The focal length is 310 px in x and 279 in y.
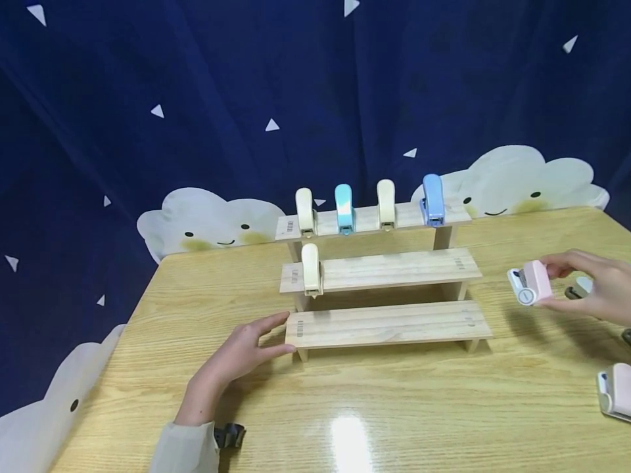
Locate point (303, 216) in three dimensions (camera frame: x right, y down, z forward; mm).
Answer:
(-17, -34, 468)

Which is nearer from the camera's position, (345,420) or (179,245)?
(345,420)

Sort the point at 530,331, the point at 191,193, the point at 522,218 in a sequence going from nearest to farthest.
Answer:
the point at 530,331 → the point at 191,193 → the point at 522,218

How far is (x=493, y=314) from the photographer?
1.682ft

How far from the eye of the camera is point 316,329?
482mm

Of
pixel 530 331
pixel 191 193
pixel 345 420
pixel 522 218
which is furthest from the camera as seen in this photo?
pixel 522 218

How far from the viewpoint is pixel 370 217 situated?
491mm

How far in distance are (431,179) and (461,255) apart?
137mm

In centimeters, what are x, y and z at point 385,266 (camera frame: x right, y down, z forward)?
(10.7, 5.1, 48.2)

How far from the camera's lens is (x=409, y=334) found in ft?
1.477

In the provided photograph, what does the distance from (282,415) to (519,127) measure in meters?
0.628

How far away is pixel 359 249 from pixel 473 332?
0.301m

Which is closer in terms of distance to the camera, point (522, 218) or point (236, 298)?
point (236, 298)

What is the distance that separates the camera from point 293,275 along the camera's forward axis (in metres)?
0.502

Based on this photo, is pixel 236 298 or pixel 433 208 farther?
pixel 236 298

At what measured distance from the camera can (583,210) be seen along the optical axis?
685mm

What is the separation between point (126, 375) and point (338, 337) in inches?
14.52

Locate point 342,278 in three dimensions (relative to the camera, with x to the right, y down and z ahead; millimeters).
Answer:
(41, 71, 481)

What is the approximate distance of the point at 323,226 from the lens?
49.6 centimetres

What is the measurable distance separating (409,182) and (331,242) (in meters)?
0.228

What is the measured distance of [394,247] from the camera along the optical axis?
0.683 metres

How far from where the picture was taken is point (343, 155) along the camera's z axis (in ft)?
1.864

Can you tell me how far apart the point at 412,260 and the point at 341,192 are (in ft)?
0.523
